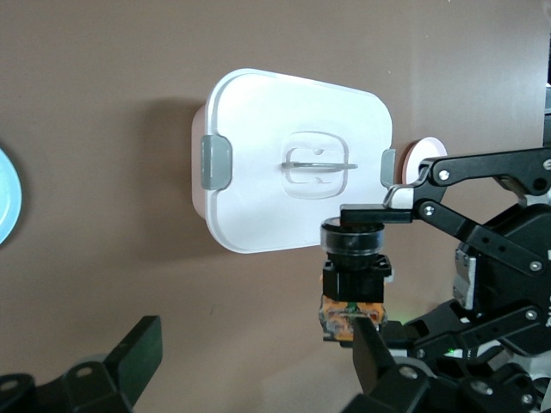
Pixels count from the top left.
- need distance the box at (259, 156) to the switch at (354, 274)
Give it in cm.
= 30.8
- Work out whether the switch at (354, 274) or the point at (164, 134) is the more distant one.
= point at (164, 134)
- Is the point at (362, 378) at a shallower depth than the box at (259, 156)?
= yes
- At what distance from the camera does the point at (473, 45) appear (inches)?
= 36.9
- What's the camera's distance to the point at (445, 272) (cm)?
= 100.2
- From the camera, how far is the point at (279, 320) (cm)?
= 68.2
